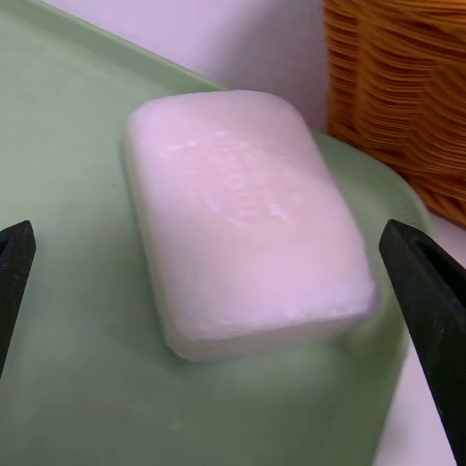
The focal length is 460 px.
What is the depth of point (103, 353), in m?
0.13
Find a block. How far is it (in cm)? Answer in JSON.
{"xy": [241, 218], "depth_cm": 12.6}
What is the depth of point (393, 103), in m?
0.14
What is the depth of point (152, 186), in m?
0.13
